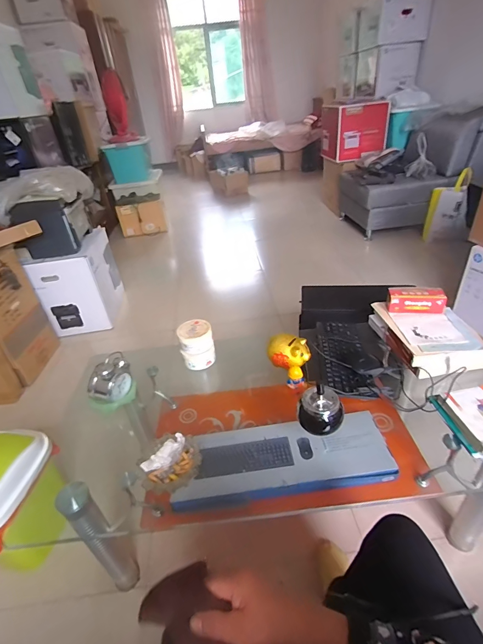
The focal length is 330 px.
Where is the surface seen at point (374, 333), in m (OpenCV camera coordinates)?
(0.434, 0.039, 1.092)

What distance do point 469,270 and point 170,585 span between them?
6.333 feet

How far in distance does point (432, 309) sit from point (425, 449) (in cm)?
51.5

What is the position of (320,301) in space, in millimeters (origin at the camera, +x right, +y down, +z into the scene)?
(302, -77, 1280)

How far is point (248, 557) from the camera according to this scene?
3.128ft

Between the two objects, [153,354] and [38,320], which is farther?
[38,320]

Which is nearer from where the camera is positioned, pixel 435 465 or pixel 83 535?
pixel 83 535

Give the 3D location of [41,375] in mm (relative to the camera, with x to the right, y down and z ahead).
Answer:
(-1115, 299, 1863)

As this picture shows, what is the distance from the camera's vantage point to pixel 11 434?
1.001 meters

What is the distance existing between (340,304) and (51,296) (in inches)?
65.52

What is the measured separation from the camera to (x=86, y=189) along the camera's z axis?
6.793 ft

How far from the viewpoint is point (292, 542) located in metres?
0.949

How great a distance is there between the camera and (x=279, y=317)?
81.32 inches

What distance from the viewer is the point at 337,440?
880 millimetres

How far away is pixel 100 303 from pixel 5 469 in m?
1.207

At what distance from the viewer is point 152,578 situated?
3.377ft

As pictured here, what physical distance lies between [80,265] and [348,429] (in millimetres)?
1654

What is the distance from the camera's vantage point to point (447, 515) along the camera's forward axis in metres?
1.074

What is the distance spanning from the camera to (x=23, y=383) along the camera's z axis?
1766 millimetres

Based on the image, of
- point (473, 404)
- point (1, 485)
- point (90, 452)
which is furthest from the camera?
point (90, 452)

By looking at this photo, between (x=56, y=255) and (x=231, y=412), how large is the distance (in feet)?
4.944

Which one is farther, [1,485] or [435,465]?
[435,465]

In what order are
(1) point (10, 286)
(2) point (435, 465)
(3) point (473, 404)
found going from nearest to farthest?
(3) point (473, 404) < (2) point (435, 465) < (1) point (10, 286)
